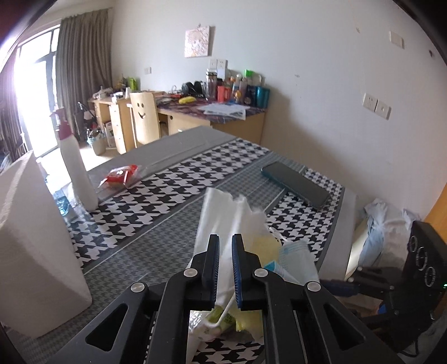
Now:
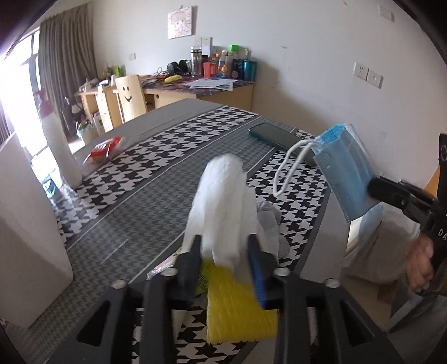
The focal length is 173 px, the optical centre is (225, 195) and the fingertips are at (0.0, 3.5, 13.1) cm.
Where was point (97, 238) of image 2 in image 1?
[116, 267]
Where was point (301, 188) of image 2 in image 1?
[306, 233]
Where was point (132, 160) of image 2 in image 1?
[149, 192]
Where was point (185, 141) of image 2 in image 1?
[201, 177]
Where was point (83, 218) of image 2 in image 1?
[101, 246]
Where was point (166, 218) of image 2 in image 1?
[184, 257]
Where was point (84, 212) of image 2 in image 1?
[101, 239]
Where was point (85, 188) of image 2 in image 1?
[102, 214]
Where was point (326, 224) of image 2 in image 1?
[330, 256]
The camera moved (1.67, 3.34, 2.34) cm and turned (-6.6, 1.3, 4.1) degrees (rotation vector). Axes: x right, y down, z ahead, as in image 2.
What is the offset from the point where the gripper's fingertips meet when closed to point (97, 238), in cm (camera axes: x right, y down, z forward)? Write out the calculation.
Same point in image 1: (116, 267)
Lens distortion: too large to triangulate
Depth by eye ≈ 16.9 cm
Right of the camera ≈ -16.1 cm
Down from the camera ≈ 5.4 cm
From the fingertips = (right, down, depth) − fingertips = (-16.1, 5.4, 16.9) − (0.0, 3.5, 13.1) = (-16.1, 1.9, 3.8) cm
Between the fingers? no
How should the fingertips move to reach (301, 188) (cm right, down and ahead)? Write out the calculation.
Same point in image 1: (306, 233)
Lens distortion: too large to triangulate
Depth by eye ≈ 24.7 cm
Right of the camera ≈ 11.8 cm
Down from the camera ≈ -1.0 cm
From the fingertips = (right, down, depth) − fingertips = (11.8, -1.0, 24.7) − (0.0, 3.5, 13.1) = (11.8, -4.5, 11.6) cm
Between the fingers? no
